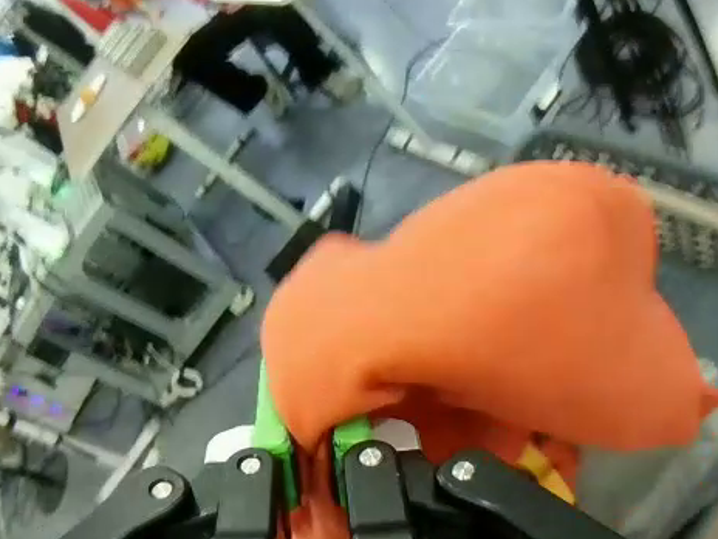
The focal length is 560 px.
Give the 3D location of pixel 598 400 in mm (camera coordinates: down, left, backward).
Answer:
(36, -65, -142)

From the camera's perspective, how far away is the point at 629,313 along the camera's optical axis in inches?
5.62

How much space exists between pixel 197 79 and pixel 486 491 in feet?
8.592

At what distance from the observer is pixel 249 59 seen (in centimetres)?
291.3

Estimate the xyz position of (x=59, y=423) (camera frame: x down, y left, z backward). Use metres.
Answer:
(0.797, 1.511, -2.512)

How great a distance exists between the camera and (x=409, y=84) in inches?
88.41

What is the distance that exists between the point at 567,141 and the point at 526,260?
25.1cm

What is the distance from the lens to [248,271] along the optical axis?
7.525 ft

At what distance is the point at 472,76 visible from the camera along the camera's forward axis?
1955 mm

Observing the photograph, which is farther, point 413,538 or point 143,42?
point 143,42

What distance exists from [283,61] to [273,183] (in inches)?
28.65

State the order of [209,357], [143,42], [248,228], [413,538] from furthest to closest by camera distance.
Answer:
[248,228]
[209,357]
[143,42]
[413,538]

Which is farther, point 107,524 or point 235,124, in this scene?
point 235,124

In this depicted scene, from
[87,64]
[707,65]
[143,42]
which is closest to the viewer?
[707,65]

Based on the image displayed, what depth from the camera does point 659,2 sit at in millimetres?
1595

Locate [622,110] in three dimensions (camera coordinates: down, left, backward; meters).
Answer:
(-0.430, -0.732, -1.397)

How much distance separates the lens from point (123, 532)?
8.5 cm

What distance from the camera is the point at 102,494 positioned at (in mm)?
2192

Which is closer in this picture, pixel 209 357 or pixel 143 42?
pixel 143 42

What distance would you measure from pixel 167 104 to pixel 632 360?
4147mm

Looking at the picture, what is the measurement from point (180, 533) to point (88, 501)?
2694 millimetres

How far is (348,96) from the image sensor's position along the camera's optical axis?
246.9 cm

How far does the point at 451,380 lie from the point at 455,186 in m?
1.727
